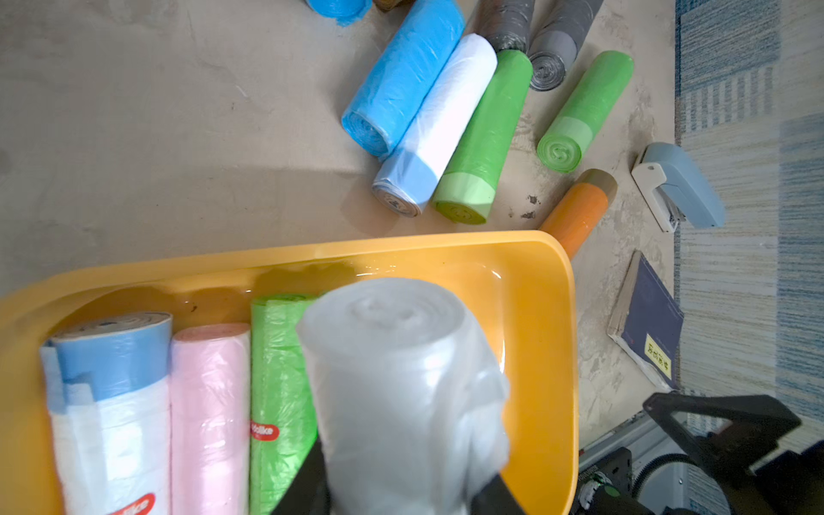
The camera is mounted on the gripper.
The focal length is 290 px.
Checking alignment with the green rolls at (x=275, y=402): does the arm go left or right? left
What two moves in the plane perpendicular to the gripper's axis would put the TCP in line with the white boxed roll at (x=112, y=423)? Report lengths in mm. 133 to the left, 40 down
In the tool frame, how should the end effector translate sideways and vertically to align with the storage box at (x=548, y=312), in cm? 14.0 to the right, 8.1 down
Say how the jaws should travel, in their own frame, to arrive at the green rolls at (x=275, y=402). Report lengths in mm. 72 to the left, 64 down, 51 forward
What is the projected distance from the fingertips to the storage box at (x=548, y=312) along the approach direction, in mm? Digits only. 152
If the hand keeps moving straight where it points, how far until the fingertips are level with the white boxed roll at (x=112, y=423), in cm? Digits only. 2.3
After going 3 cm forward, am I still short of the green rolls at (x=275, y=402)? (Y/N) Y
